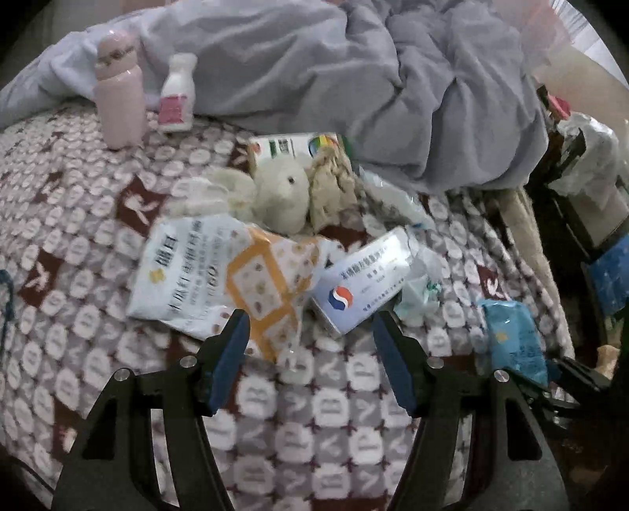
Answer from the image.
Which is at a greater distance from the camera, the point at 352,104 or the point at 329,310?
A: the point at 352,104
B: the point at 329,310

A

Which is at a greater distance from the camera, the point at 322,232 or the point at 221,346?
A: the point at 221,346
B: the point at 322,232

B

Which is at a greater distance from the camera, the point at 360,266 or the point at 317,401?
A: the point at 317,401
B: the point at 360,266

B

